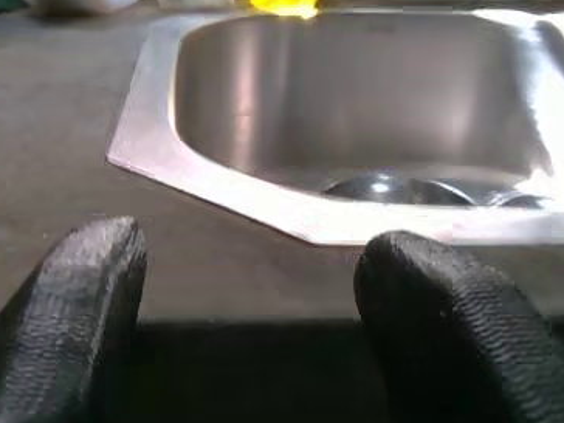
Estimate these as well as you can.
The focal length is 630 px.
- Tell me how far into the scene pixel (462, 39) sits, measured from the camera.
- 666 mm
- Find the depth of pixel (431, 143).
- 705 mm
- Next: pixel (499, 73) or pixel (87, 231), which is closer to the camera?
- pixel (87, 231)
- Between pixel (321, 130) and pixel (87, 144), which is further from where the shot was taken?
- pixel (321, 130)
